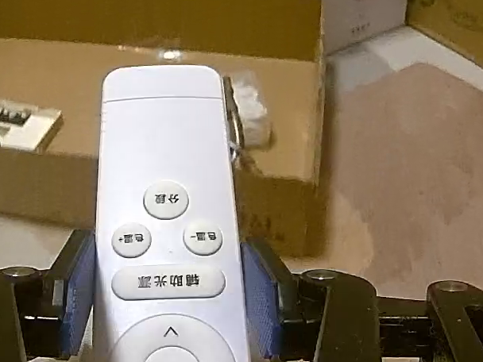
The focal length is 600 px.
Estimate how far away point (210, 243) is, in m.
0.13
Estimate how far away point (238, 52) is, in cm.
50.3
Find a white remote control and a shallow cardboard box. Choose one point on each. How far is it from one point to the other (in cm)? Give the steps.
White remote control: pixel (171, 342), depth ≈ 12.1 cm
Shallow cardboard box: pixel (44, 45), depth ≈ 53.9 cm
Offset across the image ≈ 15.7 cm
Depth offset = 53.9 − 12.1 = 41.8 cm
Straight-line distance = √(offset across the image² + depth offset²) = √(15.7² + 41.8²) = 44.7 cm
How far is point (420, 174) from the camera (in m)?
0.38
